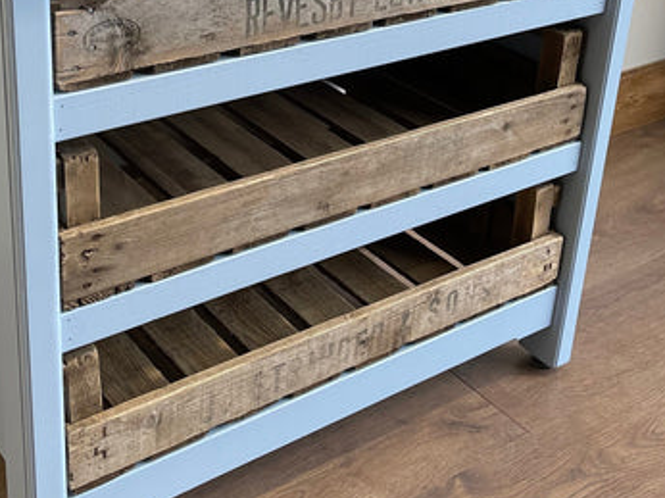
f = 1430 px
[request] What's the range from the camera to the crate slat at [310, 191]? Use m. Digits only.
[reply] 1.772
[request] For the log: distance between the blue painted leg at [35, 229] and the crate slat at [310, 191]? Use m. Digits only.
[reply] 0.382
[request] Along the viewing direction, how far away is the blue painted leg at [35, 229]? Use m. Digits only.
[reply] 1.541
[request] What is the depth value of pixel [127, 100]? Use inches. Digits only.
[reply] 61.2
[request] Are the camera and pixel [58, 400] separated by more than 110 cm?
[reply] Yes
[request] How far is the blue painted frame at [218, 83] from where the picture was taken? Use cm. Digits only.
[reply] 161.8
